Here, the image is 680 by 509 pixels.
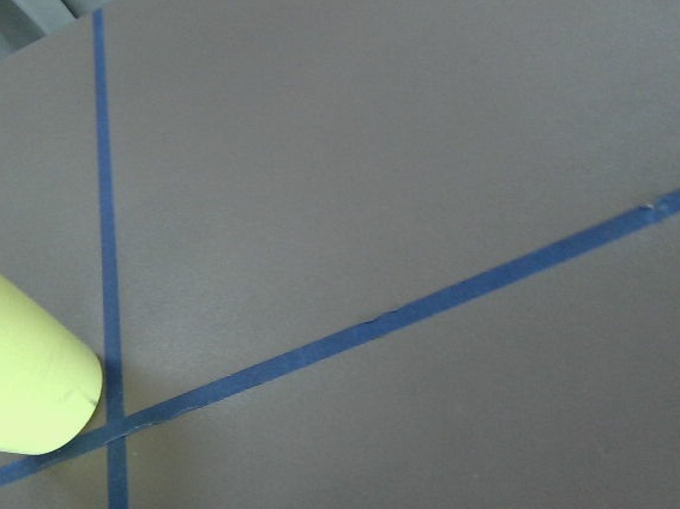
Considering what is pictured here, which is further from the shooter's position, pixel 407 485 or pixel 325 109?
pixel 325 109

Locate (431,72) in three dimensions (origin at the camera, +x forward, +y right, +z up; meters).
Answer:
(0.352, 0.057, 0.115)

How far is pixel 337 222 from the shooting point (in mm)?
320

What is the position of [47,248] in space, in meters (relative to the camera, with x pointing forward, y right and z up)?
(0.377, -0.201, 0.004)

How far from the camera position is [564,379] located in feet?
0.81

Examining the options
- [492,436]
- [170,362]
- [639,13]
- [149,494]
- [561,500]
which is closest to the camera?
[561,500]

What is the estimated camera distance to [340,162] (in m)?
0.34

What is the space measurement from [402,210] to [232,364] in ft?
0.41

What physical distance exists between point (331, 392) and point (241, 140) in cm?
18.4

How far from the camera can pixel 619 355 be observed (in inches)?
9.68

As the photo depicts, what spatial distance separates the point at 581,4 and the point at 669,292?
0.640 ft

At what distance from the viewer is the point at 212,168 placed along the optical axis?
366 mm

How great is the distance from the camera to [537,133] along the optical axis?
30.9 cm

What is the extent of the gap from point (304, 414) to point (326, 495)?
0.130 feet

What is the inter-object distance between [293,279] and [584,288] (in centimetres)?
14.7

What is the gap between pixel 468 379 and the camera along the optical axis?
259mm

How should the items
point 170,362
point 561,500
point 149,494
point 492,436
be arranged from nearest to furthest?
point 561,500 → point 492,436 → point 149,494 → point 170,362

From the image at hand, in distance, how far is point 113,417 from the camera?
0.29m

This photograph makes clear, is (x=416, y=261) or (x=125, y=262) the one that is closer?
(x=416, y=261)

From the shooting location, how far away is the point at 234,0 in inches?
17.49

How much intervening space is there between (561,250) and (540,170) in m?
0.05

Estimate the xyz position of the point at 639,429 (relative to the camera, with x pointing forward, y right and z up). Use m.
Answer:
(0.228, 0.121, -0.071)
